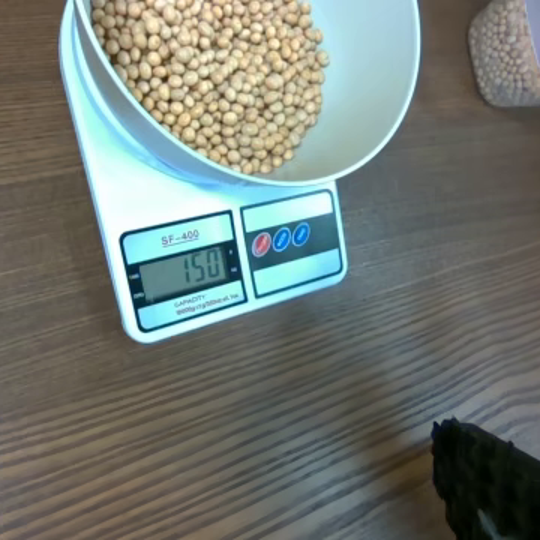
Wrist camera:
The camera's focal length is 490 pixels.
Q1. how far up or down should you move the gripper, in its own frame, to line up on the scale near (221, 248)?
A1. down by 1.5 inches

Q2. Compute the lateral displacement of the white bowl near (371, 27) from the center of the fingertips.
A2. right by 3.1 inches

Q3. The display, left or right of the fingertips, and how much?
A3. left by 0.9 inches

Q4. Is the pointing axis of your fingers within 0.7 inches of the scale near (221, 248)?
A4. no

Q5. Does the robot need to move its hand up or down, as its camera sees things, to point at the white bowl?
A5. up

